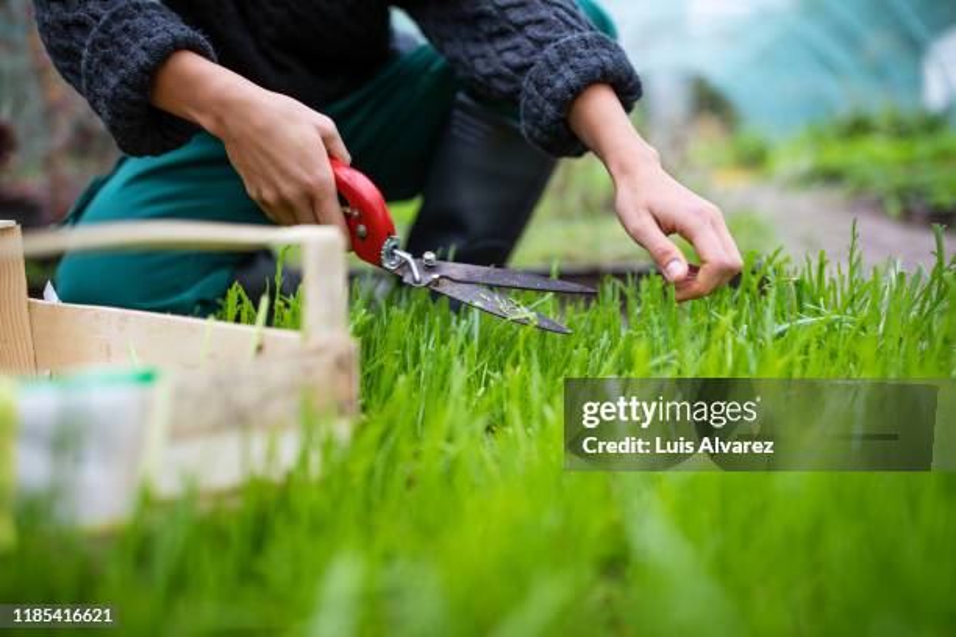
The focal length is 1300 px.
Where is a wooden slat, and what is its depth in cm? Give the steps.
Pixel: (225, 236)
Edges: (0, 245), (344, 277)
Apparent span = √((344 − 0)² + (277 − 245)²) = 345 px
True span ≈ 23.5 cm
Distance from the camera = focal length × true span / apparent span = 1300 × 23.5 / 345 = 88.6 cm
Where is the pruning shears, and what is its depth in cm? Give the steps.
Pixel: (433, 270)
Edges: (336, 186), (567, 330)
Apparent span = √((567 − 336)² + (330 − 186)²) = 272 px
True span ≈ 24.7 cm
Distance from the camera = focal length × true span / apparent span = 1300 × 24.7 / 272 = 118.1 cm
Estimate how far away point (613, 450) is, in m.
0.987
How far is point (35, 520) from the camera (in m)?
0.825
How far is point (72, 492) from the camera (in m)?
0.830
